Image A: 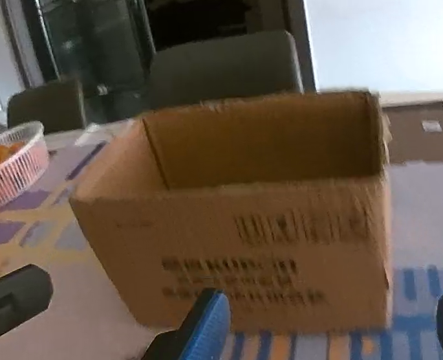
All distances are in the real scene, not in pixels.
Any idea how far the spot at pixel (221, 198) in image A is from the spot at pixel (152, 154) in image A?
7.7 inches
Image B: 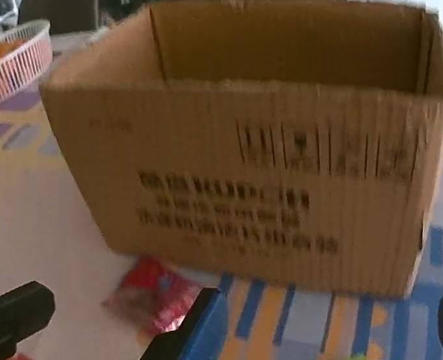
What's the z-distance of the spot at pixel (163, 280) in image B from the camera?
10.8 inches
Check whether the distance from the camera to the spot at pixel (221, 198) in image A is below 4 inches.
no
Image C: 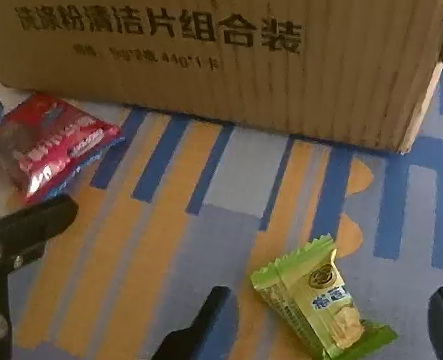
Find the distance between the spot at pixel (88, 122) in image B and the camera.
8.7 inches
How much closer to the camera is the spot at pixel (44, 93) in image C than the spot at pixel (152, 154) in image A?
8.4 inches
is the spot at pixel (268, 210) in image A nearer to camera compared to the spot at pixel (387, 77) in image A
yes
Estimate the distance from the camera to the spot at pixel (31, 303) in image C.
5.7 inches
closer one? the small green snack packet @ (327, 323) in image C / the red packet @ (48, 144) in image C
the small green snack packet
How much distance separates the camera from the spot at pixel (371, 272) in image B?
8.6 inches
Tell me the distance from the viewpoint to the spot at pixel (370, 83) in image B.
11.2 inches
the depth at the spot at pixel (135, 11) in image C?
5.3 inches
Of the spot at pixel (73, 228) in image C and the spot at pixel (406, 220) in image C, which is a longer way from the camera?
the spot at pixel (73, 228) in image C
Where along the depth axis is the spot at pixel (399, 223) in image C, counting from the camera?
5.5 inches
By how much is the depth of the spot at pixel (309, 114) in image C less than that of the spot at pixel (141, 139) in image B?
2.4 inches
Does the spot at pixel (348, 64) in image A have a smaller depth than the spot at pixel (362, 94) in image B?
no
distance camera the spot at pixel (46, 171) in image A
30.7 inches
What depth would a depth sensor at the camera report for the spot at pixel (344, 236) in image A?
9.1 inches
